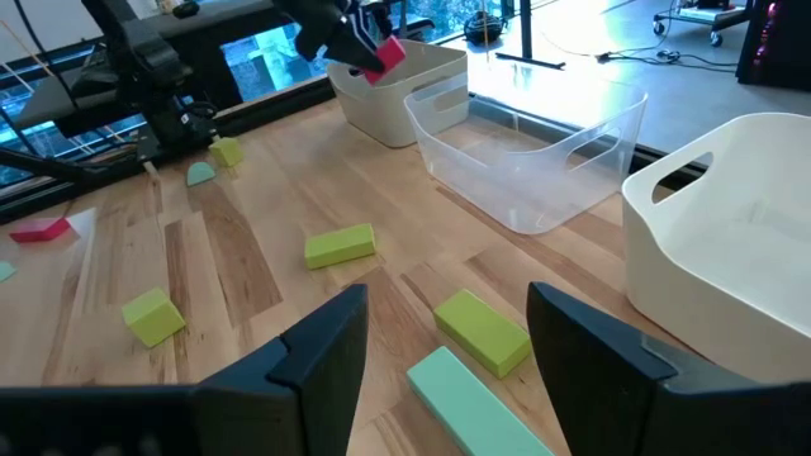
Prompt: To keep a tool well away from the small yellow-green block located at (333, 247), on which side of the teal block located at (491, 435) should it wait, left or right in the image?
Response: right

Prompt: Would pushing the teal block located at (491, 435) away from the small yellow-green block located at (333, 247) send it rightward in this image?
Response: yes

